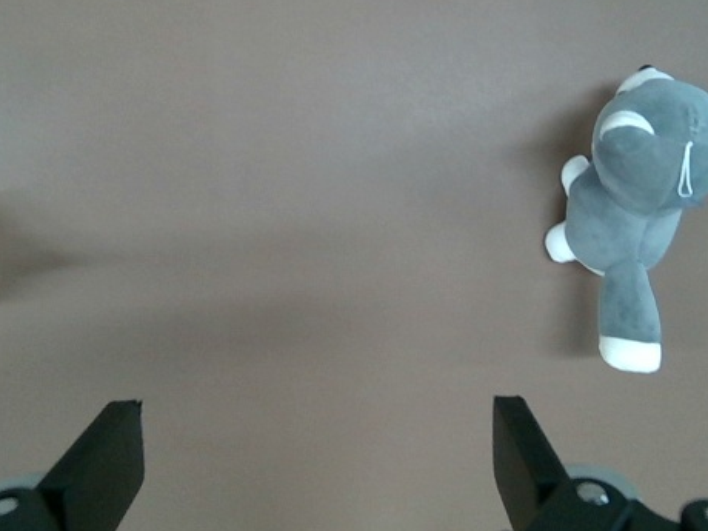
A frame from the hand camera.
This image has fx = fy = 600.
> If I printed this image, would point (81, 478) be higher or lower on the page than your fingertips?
lower
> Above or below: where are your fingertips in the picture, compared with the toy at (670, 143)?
below
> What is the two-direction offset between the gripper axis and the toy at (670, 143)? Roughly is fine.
right by 27 centimeters; up by 6 centimeters
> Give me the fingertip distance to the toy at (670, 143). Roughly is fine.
42 centimeters
